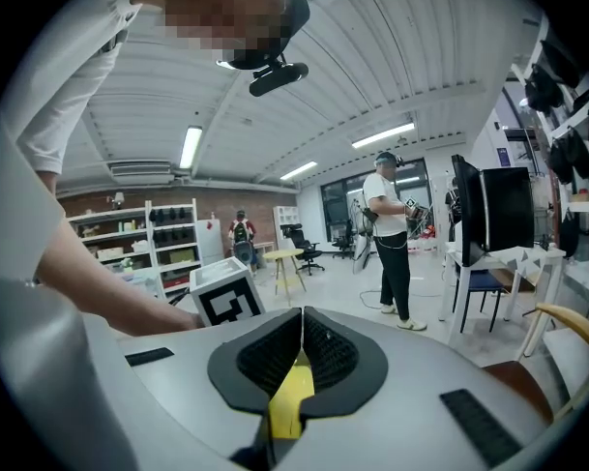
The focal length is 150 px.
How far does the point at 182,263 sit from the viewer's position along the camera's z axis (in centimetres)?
281.0

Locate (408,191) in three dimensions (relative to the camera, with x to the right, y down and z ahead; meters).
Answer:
(3.133, -1.248, 3.299)

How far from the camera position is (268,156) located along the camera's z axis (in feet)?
10.965

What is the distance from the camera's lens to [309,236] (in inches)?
217.32

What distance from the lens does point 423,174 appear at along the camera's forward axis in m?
2.946

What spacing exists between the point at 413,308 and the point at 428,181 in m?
3.432

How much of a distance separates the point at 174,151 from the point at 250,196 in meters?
2.617

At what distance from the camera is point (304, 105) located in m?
1.846

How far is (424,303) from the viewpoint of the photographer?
4.102ft

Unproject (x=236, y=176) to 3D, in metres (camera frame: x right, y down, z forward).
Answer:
(-1.795, -1.822, 4.185)

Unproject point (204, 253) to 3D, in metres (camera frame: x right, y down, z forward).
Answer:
(-2.067, 0.414, 3.051)

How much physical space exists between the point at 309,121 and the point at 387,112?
4.369ft

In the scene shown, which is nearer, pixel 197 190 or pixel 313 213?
pixel 197 190

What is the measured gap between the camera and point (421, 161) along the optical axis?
290.8 centimetres

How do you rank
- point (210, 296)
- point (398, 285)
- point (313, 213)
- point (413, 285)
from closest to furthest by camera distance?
1. point (210, 296)
2. point (398, 285)
3. point (413, 285)
4. point (313, 213)

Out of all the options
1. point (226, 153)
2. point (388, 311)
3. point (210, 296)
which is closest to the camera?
point (210, 296)

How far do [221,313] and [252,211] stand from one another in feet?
15.642

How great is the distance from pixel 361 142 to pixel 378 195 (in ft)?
6.670

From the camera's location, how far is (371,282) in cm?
217.3

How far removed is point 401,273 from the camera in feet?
3.407

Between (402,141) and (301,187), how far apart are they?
3.773 m

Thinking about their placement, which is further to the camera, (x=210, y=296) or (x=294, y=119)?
(x=294, y=119)

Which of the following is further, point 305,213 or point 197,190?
point 305,213
